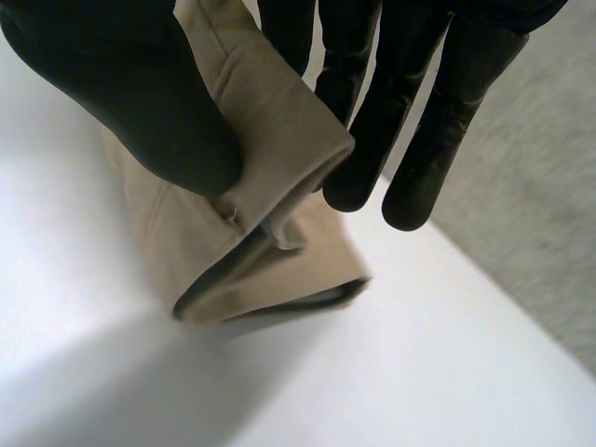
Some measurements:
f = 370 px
How far away from the viewer does the spot at <307, 420> sit?
=> 23.6cm
What's the camera's distance to the spot at <527, 225>?
=> 62.2cm
From the spot at <527, 225>, how far is the spot at <578, 82>?
=> 23.2cm
How far is the spot at <578, 82> from where the picture was taken?
=> 55.0cm
In this picture, how far from the camera is the spot at <343, 397>?
=> 26.4cm
what depth is the spot at <575, 25> at
=> 53.9cm
